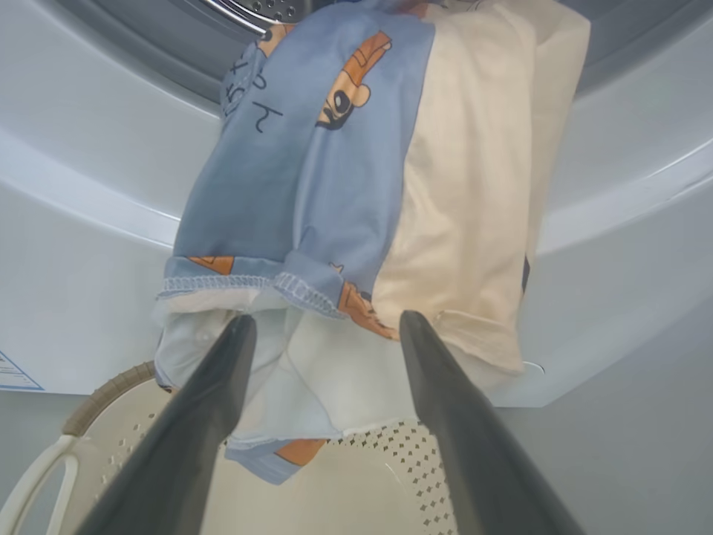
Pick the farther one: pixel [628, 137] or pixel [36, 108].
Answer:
pixel [628, 137]
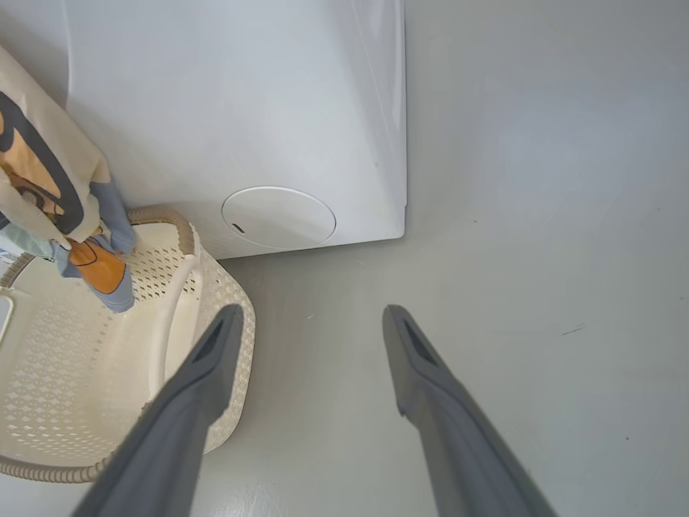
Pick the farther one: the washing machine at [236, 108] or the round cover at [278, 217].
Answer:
the round cover
